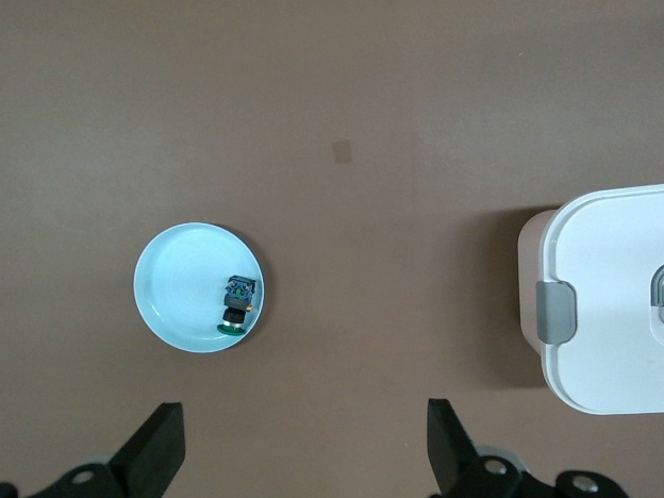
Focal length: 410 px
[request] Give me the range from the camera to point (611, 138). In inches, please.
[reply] Approximately 21.2 in.
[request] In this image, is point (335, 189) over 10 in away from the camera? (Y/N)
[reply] Y.
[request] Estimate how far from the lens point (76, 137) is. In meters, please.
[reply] I'd estimate 0.577 m.
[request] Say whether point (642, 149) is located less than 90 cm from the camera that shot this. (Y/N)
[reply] Y.
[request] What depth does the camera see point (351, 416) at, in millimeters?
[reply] It's 599 mm away.
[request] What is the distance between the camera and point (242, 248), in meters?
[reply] It's 0.573 m away.
